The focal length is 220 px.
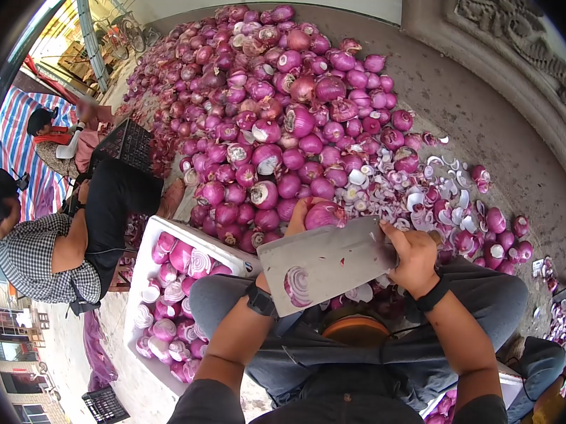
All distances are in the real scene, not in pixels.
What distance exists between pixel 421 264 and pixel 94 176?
898 millimetres

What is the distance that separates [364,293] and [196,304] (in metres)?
0.48

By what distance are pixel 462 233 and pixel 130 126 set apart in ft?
5.21

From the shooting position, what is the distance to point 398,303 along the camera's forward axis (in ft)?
2.01

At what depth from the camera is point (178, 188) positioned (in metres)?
0.95

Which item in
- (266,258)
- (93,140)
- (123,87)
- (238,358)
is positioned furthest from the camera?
(123,87)

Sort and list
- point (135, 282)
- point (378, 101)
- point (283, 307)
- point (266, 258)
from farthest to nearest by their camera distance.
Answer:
point (378, 101), point (135, 282), point (266, 258), point (283, 307)

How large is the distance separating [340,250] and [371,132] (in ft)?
2.04

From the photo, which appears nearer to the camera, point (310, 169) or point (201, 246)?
point (201, 246)

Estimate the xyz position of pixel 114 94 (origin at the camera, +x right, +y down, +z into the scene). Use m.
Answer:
(-1.994, -1.433, 1.709)

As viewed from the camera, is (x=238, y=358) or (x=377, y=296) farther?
(x=377, y=296)

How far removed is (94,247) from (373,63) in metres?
1.17

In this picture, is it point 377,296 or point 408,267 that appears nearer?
point 408,267

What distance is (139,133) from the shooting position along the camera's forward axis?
974mm

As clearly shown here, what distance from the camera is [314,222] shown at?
0.30 metres

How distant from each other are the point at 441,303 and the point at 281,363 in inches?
12.34

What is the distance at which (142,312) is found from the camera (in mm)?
617

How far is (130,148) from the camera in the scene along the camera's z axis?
2.997ft

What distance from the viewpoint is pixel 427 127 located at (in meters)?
0.72

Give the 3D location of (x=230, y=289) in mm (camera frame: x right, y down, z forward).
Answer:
(-97, 141, 372)

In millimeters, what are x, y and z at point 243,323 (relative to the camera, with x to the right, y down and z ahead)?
(-60, 166, 291)

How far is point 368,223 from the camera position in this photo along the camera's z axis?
31.2 centimetres

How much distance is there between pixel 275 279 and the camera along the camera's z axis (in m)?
0.23
